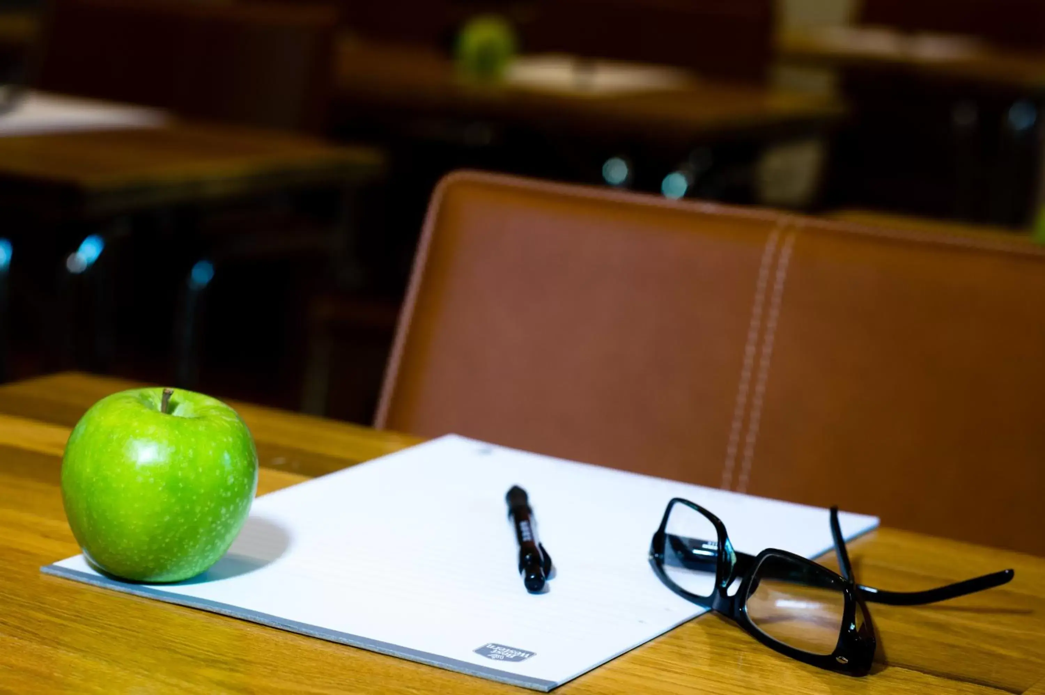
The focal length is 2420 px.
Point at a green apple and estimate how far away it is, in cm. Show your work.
Position in the image: (158, 483)
Edges: (87, 558), (229, 408)
Span in pixels = √((229 − 87)² + (558 − 408)²) = 207 px
Actual span ≈ 7.7 cm
Depth = focal length × actual span / span in pixels = 2420 × 7.7 / 207 = 90.0 cm
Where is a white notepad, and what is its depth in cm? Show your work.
Position in the image: (463, 560)
Edges: (49, 573), (877, 523)
Span in pixels = √((877 − 49)² + (573 − 523)²) = 830 px
Actual span ≈ 33.1 cm
Depth = focal length × actual span / span in pixels = 2420 × 33.1 / 830 = 96.5 cm
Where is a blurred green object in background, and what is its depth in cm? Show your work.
Position in the image: (485, 47)
Edges: (473, 76), (498, 15)
Span in pixels = √((498 − 473)² + (76 − 15)²) = 66 px
Actual span ≈ 8.8 cm
Depth = focal length × actual span / span in pixels = 2420 × 8.8 / 66 = 322.7 cm
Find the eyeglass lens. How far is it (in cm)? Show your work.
Position in the image: (796, 604)
Edges: (755, 571), (837, 638)
Span in pixels = √((837 − 755)² + (638 − 571)²) = 106 px
Actual span ≈ 4.1 cm
Depth = focal length × actual span / span in pixels = 2420 × 4.1 / 106 = 93.6 cm
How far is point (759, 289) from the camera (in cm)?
129.6
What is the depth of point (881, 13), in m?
4.54
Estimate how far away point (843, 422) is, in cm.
127.2
